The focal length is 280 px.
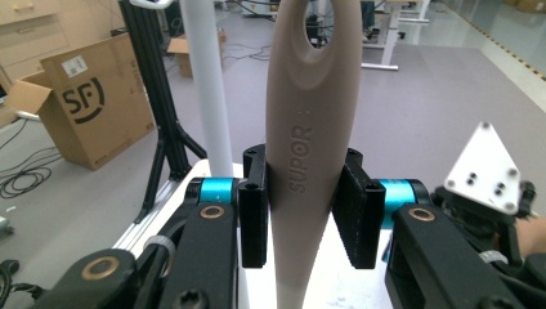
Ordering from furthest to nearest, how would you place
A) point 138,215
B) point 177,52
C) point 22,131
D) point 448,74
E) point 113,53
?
point 448,74 → point 177,52 → point 22,131 → point 113,53 → point 138,215

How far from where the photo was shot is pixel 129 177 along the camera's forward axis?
158.6cm

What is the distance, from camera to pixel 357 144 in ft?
5.870

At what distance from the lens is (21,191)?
1.511 m

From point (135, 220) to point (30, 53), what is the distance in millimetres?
1825

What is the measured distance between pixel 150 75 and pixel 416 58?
2.899 metres

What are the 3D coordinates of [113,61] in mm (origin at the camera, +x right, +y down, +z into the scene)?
(-893, -523, 1556)

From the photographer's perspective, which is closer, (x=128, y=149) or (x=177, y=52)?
(x=128, y=149)

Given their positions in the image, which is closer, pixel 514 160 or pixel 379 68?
pixel 514 160

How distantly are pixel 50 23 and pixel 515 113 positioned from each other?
3.663m

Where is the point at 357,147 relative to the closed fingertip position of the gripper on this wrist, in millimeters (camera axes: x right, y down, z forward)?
(523, -52, 1659)

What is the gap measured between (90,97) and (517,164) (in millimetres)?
2435

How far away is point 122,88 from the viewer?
1660 mm

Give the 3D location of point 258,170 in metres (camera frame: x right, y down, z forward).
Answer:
(-0.005, 0.005, 0.092)

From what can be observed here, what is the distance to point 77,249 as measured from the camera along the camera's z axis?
121.4 cm

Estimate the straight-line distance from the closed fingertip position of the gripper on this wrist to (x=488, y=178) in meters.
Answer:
0.220

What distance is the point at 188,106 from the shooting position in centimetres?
224.3

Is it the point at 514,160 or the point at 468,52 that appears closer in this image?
the point at 514,160

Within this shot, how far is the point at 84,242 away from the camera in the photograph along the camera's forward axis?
1.242 metres

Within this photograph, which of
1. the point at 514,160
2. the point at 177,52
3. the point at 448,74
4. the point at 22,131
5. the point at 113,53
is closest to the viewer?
the point at 113,53

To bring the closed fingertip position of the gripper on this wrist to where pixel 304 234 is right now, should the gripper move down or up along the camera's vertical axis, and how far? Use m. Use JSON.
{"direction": "down", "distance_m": 0.026}

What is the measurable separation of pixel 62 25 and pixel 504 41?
470.9cm

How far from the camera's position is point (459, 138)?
183.0 centimetres

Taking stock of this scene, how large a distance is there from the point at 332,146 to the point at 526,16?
6234mm

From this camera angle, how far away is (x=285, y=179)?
0.094 metres

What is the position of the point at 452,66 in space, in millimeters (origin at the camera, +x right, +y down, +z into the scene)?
(1853, -912, 2867)

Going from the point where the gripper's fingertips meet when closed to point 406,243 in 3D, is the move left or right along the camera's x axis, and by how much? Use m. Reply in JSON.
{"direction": "right", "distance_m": 0.023}
